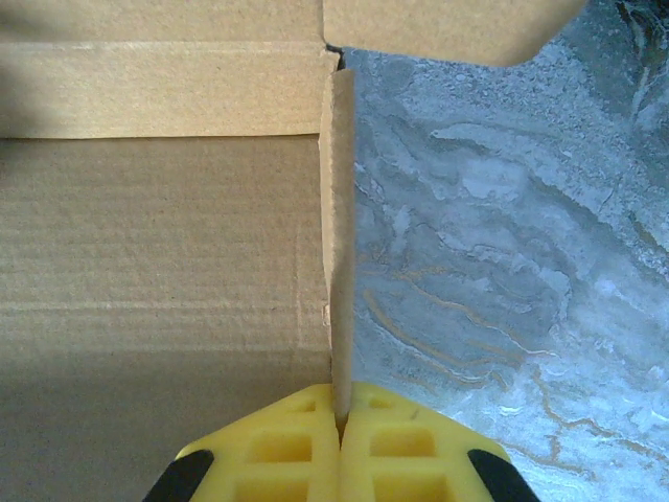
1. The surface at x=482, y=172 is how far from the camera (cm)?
14.5 cm
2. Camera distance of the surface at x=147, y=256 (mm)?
117 mm
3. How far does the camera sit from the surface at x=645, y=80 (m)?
0.154 m
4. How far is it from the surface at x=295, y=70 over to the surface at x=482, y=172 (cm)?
8.1 cm
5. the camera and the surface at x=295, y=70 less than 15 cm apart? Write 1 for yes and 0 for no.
1
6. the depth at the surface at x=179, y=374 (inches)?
4.6 in
